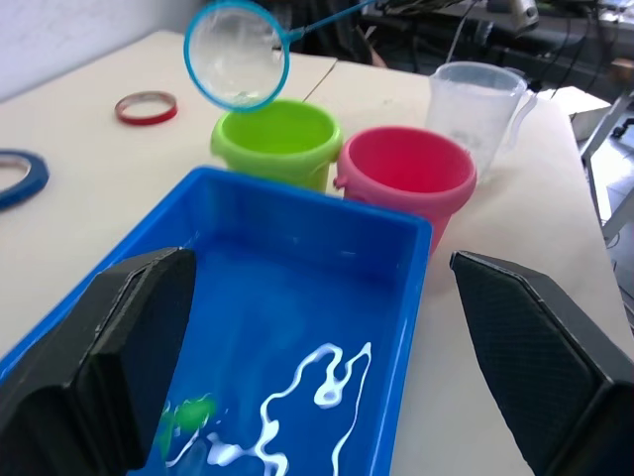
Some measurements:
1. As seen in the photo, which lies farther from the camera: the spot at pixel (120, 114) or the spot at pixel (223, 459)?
the spot at pixel (120, 114)
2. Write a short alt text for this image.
Open gripper jaws above a blue tray, with colourful buckets and a small net on a pale table.
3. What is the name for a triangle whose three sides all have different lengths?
It is called a scalene triangle.
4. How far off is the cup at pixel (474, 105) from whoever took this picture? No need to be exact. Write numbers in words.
three hundred seventy-seven millimetres
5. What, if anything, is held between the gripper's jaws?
Nothing; the jaws are open
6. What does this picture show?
A robot gripper's two dark jaws are open over a table with a blue tray, a green bucket, a pink bucket, a clear plastic jug, a blue-rimmed net and two rolls of tape.
